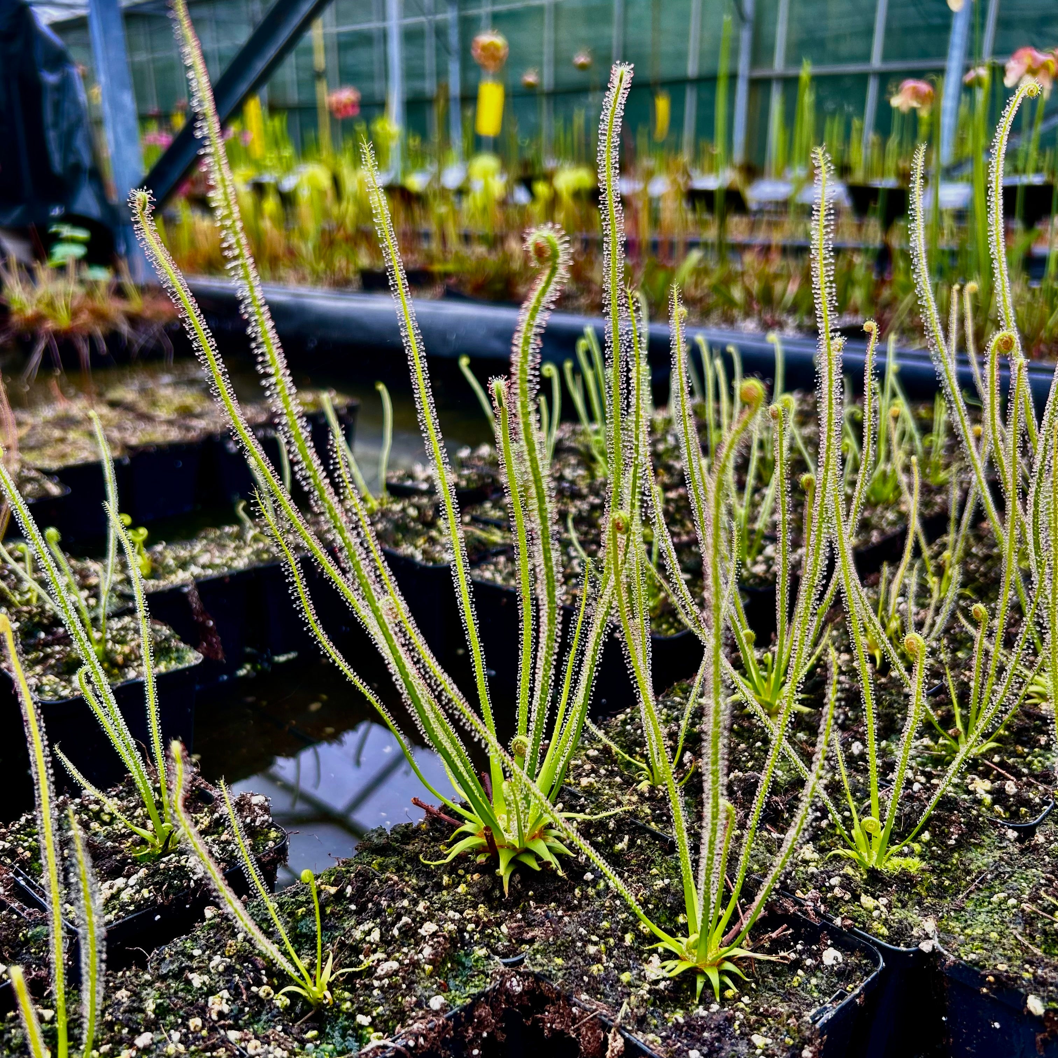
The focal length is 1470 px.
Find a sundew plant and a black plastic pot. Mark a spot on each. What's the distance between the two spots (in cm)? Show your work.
Sundew plant: pixel (259, 890), depth ≈ 36.5 cm
Black plastic pot: pixel (159, 915), depth ≈ 39.8 cm
Difference across the image ≈ 3.7 cm
Depth difference = 39.8 - 36.5 = 3.3 cm
Straight-line distance = √(difference across the image² + depth difference²) = √(3.7² + 3.3²) = 5.0 cm
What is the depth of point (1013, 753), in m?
0.446
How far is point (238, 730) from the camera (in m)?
0.539
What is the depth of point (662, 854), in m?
0.402
